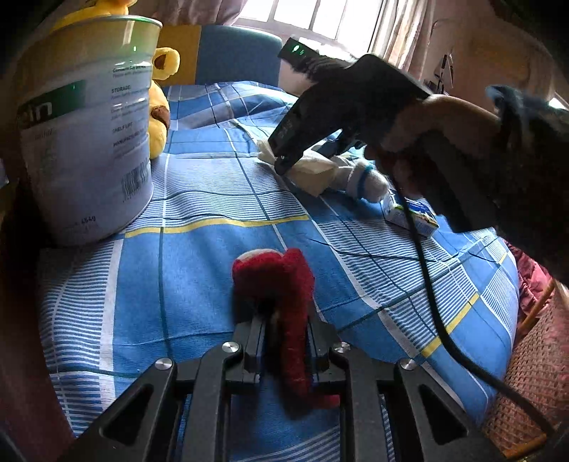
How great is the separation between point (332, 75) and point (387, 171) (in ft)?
0.266

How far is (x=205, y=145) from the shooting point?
284 millimetres

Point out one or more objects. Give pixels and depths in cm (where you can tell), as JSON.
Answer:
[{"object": "wicker basket", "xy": [526, 372]}, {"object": "small carton", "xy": [424, 225], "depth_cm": 22.9}, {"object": "blue checked bedspread", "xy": [199, 199], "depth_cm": 18.8}, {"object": "gauze", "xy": [313, 170], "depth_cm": 22.6}, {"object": "red plush toy", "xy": [274, 273], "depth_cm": 9.4}, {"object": "black cable", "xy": [434, 301]}]

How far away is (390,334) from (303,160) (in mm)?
194

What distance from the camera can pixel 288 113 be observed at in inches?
5.86

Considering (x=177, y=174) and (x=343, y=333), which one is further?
(x=177, y=174)

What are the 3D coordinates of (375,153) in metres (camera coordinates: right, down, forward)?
(0.071, -0.072, 0.144)

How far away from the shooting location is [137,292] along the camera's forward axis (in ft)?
0.361

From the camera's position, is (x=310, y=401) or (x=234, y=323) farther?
(x=234, y=323)

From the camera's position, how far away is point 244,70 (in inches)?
26.14

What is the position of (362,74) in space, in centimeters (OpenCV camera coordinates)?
(4.9, -10.7, 9.5)

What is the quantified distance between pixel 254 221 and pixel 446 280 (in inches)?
8.14

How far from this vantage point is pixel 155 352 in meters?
0.089

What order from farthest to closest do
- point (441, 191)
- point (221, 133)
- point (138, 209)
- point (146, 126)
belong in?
point (221, 133)
point (138, 209)
point (146, 126)
point (441, 191)

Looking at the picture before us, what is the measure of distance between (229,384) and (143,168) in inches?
6.77

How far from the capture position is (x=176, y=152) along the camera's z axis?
251 mm

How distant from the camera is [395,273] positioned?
0.175 m

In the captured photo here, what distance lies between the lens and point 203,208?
179mm
